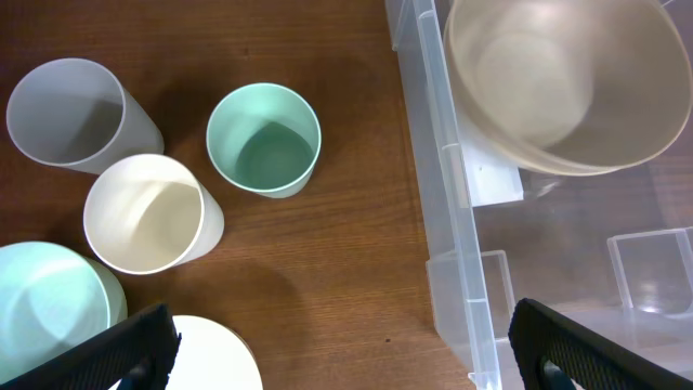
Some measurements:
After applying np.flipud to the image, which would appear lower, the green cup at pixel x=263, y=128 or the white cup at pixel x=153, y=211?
the green cup
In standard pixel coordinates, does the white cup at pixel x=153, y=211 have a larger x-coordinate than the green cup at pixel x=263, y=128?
no
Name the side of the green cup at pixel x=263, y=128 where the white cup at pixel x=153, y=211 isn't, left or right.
right
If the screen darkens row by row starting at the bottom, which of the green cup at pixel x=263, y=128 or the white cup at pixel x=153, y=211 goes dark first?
the white cup
